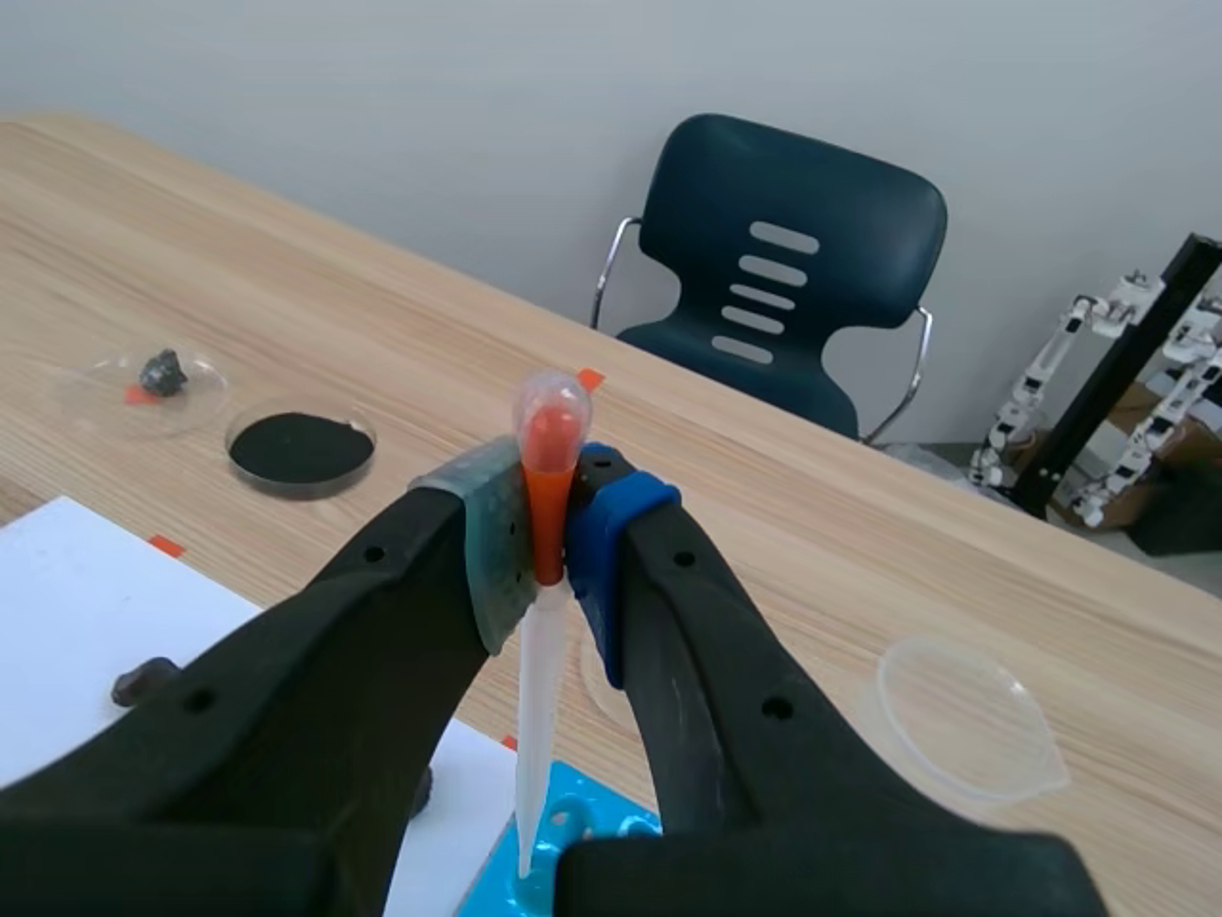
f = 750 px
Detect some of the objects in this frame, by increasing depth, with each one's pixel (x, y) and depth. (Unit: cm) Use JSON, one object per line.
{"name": "blue plastic tray", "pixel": [577, 807], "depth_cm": 26.5}
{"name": "clear plastic container", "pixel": [949, 719], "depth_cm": 34.6}
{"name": "white paper sheet", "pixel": [84, 600], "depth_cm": 36.1}
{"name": "petri dish", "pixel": [615, 703], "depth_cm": 38.1}
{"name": "petri dish", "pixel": [293, 447], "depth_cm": 46.8}
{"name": "petri dish", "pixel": [104, 396], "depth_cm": 47.2}
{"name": "dark green chair", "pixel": [776, 241], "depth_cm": 116.3}

